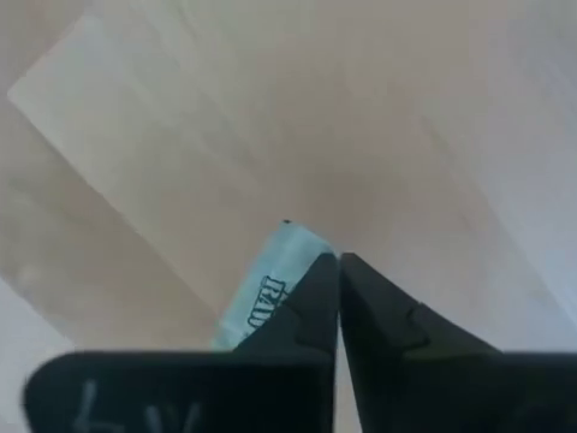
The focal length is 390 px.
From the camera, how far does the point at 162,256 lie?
0.425 feet

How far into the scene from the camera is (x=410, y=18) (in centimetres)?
10.9

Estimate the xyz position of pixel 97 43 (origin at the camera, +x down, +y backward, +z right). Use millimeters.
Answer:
(-50, -112, -55)

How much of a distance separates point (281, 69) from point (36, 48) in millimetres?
71

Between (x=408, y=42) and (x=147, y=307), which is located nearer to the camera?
(x=408, y=42)

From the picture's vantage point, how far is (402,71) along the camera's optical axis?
0.370 feet

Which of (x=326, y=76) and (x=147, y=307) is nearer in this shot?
(x=326, y=76)

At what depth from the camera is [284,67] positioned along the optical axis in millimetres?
113

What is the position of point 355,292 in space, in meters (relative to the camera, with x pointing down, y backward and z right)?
(0.016, -0.081, 0.014)

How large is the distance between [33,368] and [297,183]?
0.386 ft

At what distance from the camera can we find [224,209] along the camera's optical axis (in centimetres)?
12.5

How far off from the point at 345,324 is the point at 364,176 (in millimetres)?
50

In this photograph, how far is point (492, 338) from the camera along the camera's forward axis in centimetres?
13.6

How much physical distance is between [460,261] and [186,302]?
0.306 ft

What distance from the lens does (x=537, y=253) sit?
12.7 centimetres

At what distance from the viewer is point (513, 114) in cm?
11.6

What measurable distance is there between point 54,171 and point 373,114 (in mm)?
100

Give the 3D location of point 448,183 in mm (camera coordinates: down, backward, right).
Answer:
(-10, -121, 50)

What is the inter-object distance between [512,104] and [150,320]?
13.6 centimetres

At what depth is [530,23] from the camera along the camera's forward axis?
10.9cm
